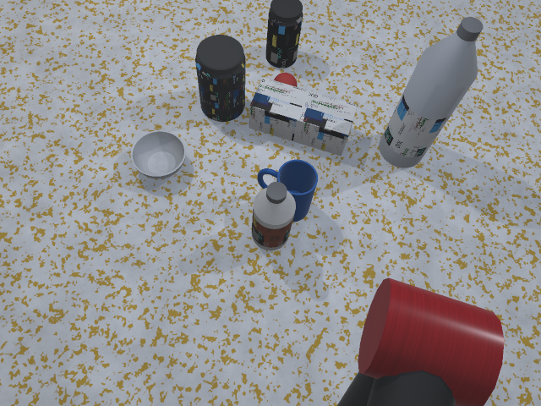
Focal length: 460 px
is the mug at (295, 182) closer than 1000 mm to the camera yes
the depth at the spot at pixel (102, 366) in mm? roughly 702 mm
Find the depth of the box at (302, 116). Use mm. roughly 843 mm
